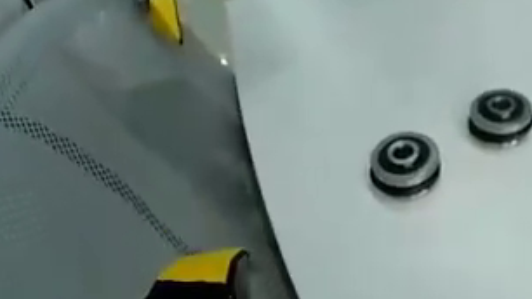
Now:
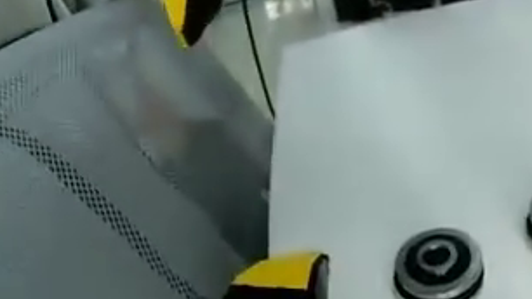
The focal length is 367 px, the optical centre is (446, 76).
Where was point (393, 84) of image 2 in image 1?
[336, 21]
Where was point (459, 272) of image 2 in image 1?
[422, 162]
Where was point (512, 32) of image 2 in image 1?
out of view
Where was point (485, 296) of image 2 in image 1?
[443, 182]
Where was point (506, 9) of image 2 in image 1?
out of view
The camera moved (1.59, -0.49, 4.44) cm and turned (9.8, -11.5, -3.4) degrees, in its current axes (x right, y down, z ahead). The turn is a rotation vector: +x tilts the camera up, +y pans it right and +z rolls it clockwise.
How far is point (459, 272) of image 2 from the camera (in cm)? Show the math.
In image 1: (422, 162)
Lens distortion: too large to triangulate
Depth ≈ 14.7 cm
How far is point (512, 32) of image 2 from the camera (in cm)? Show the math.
In image 1: out of view, so can't triangulate
Depth ≈ 50.1 cm
